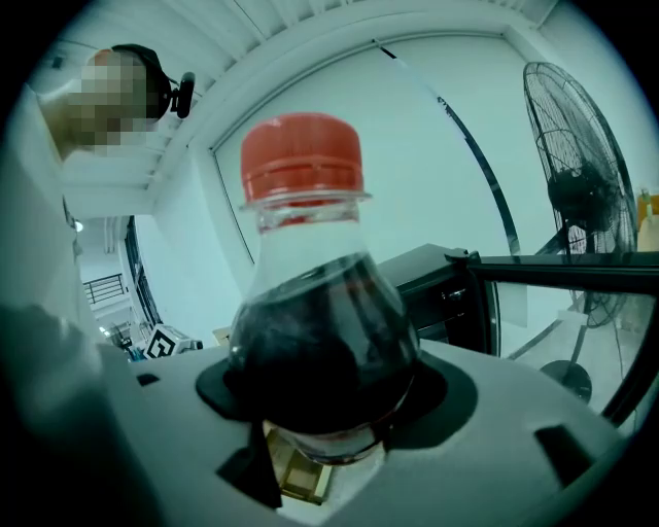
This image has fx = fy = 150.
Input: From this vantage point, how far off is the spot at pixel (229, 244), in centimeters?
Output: 107.0cm
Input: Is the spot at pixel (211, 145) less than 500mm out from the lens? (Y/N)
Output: N
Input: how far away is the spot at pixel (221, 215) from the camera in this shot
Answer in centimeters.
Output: 108.6cm
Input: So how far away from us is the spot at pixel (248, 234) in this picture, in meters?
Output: 1.178m
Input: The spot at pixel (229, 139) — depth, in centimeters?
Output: 108.1cm
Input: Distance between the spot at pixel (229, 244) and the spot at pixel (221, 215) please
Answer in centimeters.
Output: 26.0cm
